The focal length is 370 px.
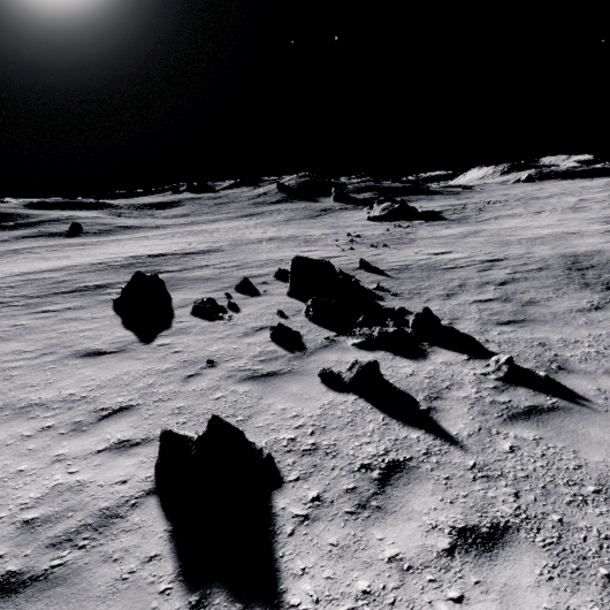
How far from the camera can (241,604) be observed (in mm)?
2638

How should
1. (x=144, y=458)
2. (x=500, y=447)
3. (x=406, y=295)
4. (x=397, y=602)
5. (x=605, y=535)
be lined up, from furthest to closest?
1. (x=406, y=295)
2. (x=144, y=458)
3. (x=500, y=447)
4. (x=605, y=535)
5. (x=397, y=602)

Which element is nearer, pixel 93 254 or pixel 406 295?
pixel 406 295

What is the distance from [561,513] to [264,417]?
11.6 feet

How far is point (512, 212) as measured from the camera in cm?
3543

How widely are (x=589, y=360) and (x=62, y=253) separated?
3474cm

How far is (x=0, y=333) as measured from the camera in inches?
414

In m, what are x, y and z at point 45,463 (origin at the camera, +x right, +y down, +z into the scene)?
(-3.05, 1.88, 4.53)

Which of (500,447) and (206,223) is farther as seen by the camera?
(206,223)

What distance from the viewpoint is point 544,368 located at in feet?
19.4

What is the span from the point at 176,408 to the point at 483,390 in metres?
4.63

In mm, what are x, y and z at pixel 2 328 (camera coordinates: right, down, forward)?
(-8512, 675, 10982)

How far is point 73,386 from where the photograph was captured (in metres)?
6.69

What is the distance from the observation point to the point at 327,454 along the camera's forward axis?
4.27 meters

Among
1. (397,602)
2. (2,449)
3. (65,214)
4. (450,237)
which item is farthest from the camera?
(65,214)

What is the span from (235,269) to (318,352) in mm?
11784

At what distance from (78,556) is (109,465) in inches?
51.3

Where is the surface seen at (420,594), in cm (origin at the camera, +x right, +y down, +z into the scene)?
(85, 210, 260)

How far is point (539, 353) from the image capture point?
21.3 ft

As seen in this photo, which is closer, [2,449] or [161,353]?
[2,449]

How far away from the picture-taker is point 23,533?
3.47m

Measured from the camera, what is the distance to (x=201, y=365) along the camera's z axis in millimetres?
7181

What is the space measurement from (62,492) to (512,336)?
7806 millimetres
